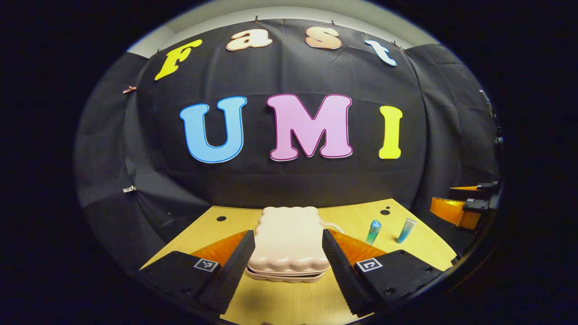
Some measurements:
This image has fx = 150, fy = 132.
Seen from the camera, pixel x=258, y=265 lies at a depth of 260 mm.
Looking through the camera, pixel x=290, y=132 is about 583 mm away.
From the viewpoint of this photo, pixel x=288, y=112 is 560 mm away.
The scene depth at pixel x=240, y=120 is 560 mm.
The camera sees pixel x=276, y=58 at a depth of 486 mm.
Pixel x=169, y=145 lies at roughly 574 mm from the camera.
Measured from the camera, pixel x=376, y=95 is 543 mm away.
